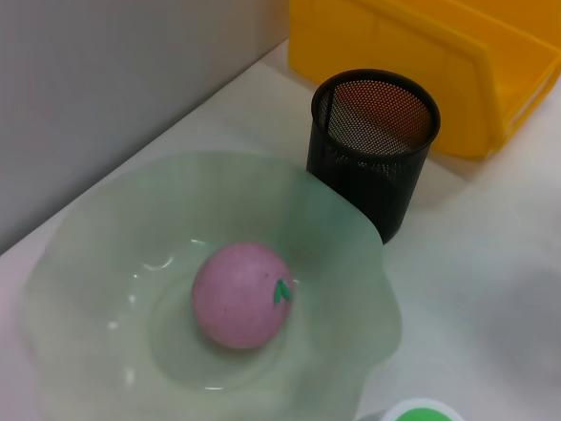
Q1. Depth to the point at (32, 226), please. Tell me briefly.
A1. I'd say 0.437m.

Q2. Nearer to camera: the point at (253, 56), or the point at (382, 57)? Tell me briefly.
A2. The point at (382, 57).

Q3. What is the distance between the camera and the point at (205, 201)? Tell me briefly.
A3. It's 0.416m away.

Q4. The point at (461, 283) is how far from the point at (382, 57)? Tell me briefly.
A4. Roughly 0.186m.

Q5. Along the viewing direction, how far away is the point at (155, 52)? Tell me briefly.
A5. Estimated at 0.442m.

